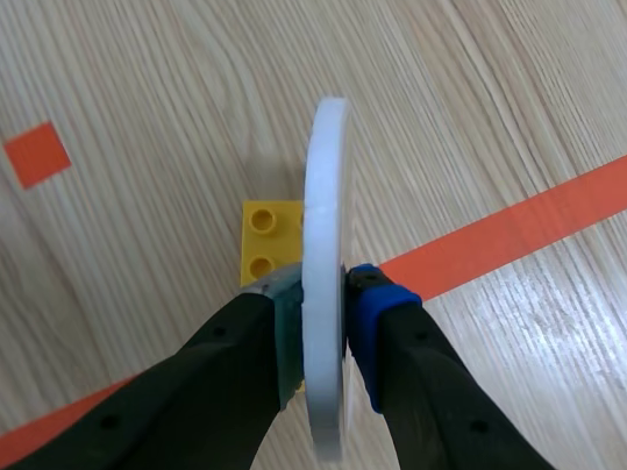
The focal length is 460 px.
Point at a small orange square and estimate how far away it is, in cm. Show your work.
Location: (37, 156)
Endpoints: (13, 167), (61, 143)
Size in pixels = sqrt((61 - 13)^2 + (167 - 143)^2) = 54 px
True size ≈ 2.0 cm
Depth = focal length * true size / size in pixels = 460 * 2.0 / 54 = 17.0 cm
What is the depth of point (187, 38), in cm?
18.2
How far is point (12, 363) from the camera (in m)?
0.167
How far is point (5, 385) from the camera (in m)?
0.166
